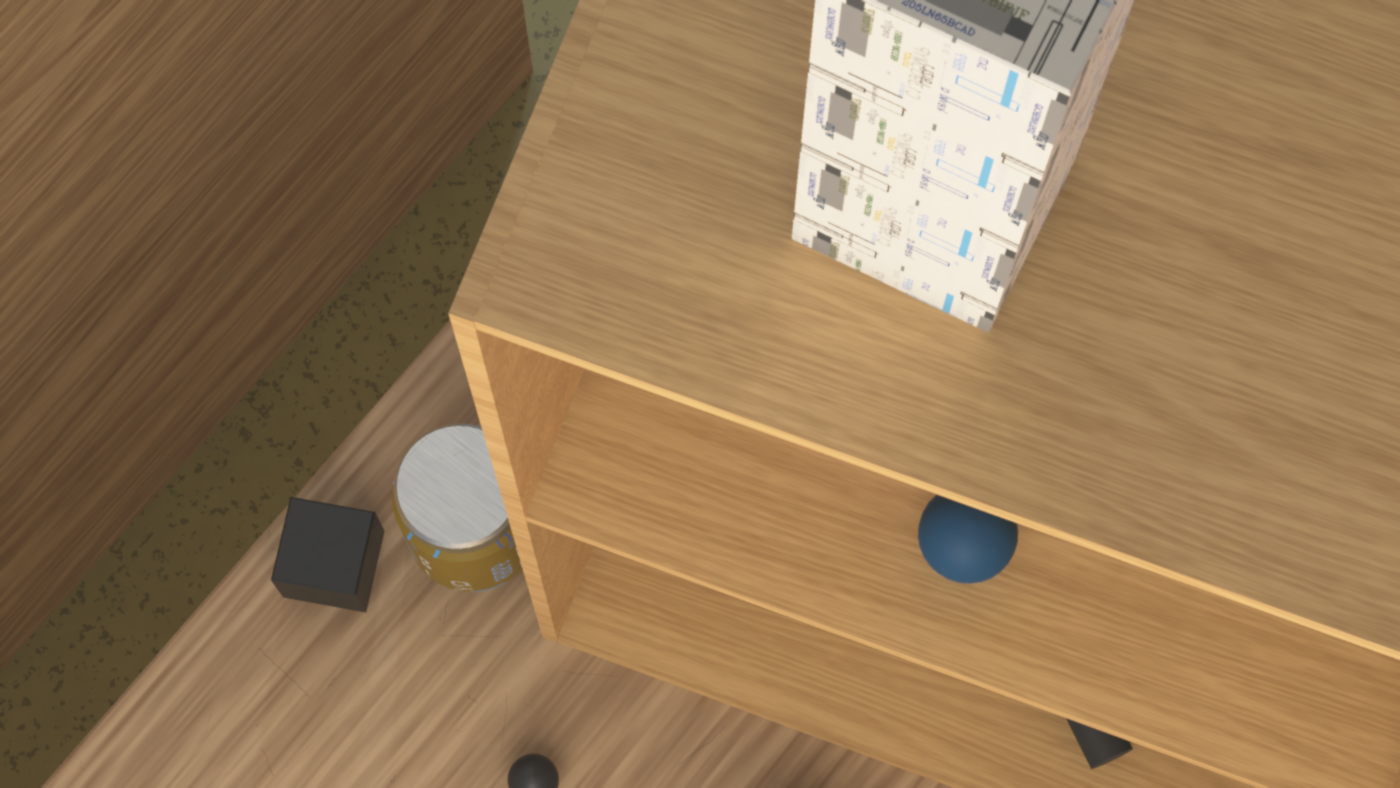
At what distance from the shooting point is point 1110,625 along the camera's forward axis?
3.787ft

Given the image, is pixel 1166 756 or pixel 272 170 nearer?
pixel 1166 756

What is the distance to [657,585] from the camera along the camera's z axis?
1.443 m

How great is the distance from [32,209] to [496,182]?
2.354ft

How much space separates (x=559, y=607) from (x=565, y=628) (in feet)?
0.142

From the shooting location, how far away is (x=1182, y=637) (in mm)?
1153

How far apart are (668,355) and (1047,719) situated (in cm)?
59.0

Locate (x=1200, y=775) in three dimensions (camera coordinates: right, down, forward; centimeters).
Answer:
(26.5, 20.2, 141.4)

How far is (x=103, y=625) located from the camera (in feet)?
7.701

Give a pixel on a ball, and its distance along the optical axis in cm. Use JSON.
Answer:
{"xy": [965, 541], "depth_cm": 112.3}

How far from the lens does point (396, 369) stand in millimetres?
2413

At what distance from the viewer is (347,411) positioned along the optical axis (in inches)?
94.57

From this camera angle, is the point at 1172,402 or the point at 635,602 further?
the point at 635,602

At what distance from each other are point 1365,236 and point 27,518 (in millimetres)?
1473

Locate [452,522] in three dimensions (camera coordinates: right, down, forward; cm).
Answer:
(-12.6, 6.5, 136.0)

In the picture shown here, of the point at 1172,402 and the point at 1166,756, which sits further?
the point at 1166,756

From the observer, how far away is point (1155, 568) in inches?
34.71

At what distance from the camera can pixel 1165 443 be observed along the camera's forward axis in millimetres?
889
